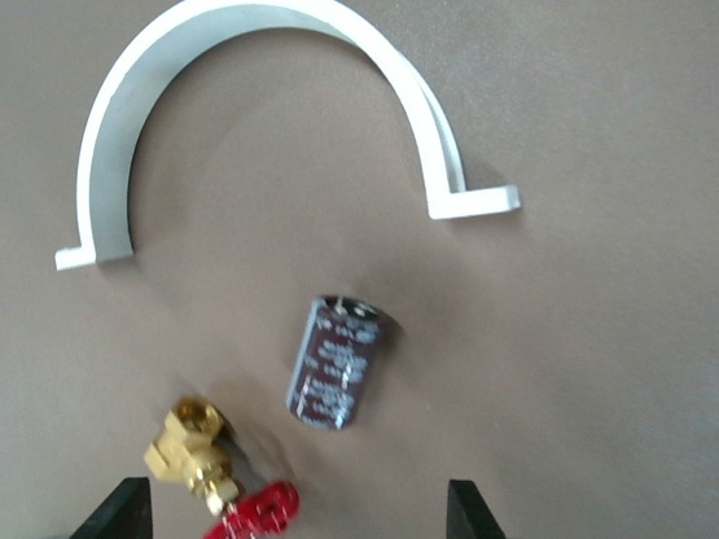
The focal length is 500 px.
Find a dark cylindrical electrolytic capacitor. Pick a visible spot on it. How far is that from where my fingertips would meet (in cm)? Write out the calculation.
Where the fingertips would meet: at (299, 506), depth: about 16.4 cm
Dark cylindrical electrolytic capacitor: at (334, 359), depth: about 18.7 cm
Ahead = object depth - fingertip depth = 18.7 - 16.4 = 2.3 cm
Right of the fingertips: about 1.2 cm
Down from the fingertips: about -4.6 cm
Straight-line distance = sqrt(ahead^2 + right^2 + down^2) = sqrt(2.3^2 + 1.2^2 + (-4.6)^2) = 5.3 cm
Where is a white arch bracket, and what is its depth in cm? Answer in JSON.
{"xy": [119, 128], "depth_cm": 21.5}
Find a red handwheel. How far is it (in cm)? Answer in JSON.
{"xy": [262, 515], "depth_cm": 20.7}
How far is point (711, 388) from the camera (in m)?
0.169
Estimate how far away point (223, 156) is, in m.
0.216
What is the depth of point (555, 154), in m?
0.171
